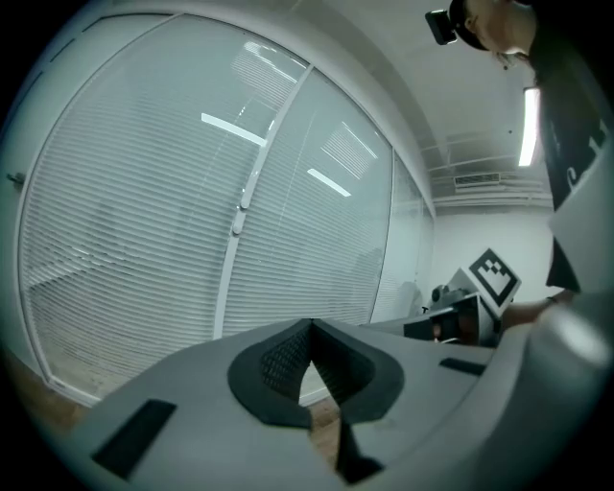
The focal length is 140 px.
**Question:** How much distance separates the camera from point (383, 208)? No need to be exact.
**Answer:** It's roughly 1.26m from the lens.

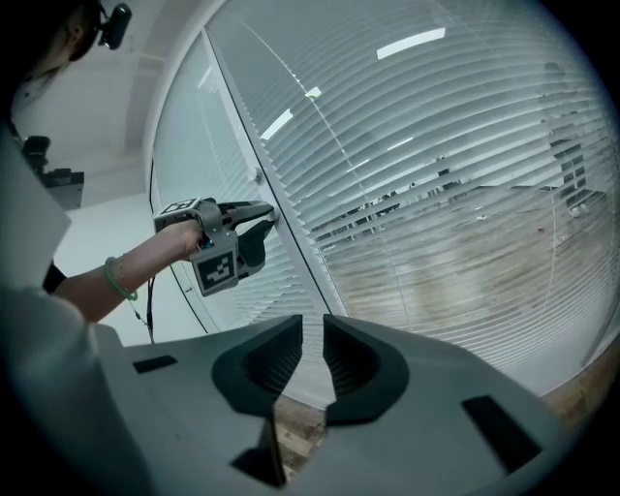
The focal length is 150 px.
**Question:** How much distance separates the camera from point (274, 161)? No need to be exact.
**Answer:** It's roughly 0.30m from the lens.

